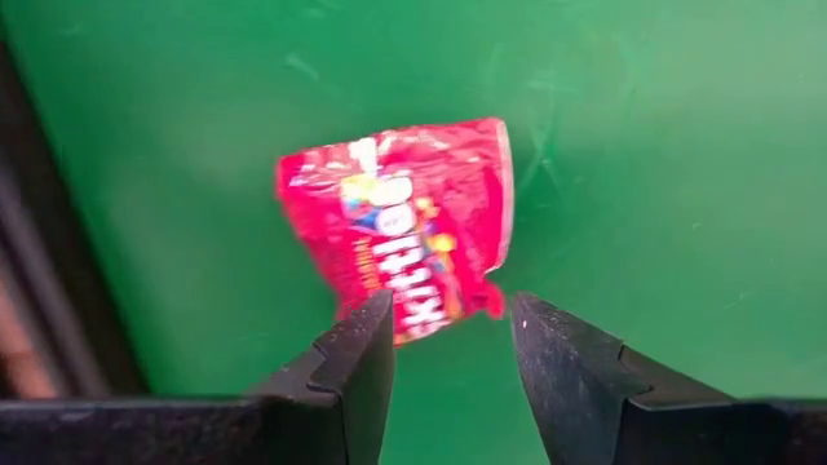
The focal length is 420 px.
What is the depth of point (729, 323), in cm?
16.3
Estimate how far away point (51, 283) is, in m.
0.14
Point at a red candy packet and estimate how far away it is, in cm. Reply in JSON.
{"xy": [397, 198], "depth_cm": 12.7}
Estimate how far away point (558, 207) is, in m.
0.15
